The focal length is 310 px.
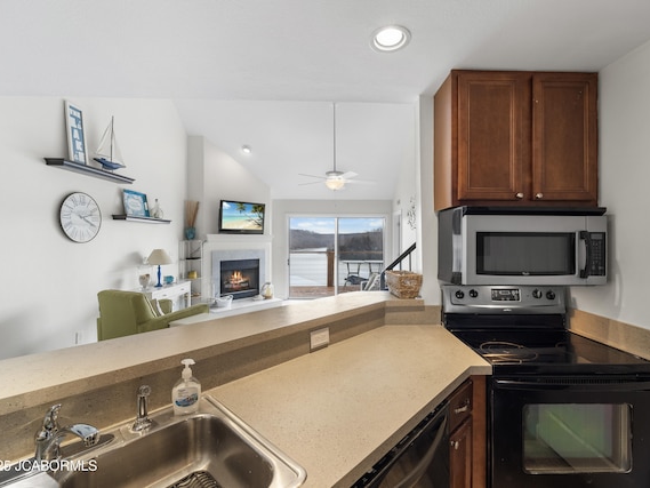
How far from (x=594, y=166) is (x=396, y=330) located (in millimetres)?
1358

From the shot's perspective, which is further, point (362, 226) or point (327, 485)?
point (362, 226)

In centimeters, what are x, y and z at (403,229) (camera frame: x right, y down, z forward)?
(146, -28, 571)

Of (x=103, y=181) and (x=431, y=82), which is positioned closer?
(x=431, y=82)

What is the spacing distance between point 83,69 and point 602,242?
2.64 m

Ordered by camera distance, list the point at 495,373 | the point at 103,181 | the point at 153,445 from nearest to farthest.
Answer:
the point at 153,445
the point at 495,373
the point at 103,181

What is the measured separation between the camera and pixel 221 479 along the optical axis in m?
0.88

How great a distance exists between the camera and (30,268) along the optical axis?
2787 millimetres

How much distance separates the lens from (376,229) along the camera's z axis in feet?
23.6

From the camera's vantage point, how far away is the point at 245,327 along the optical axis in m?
1.29

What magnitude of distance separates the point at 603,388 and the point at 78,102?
474cm

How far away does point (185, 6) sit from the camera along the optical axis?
44.1 inches

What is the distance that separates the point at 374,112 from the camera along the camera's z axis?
14.4ft

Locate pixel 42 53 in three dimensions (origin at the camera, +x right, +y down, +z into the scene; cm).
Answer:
(-120, -82, 138)

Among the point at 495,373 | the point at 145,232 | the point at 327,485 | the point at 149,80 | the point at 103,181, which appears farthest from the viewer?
the point at 145,232

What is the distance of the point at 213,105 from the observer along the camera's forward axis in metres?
4.75

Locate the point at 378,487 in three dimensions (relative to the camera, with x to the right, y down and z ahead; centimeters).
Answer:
(14, 63, 81)

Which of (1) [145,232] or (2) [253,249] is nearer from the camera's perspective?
(1) [145,232]

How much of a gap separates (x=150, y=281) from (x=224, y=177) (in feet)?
7.97

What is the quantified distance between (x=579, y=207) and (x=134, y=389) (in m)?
2.05

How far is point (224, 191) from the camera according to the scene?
19.3 feet

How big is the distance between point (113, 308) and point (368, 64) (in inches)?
119

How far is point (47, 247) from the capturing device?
2.95 meters
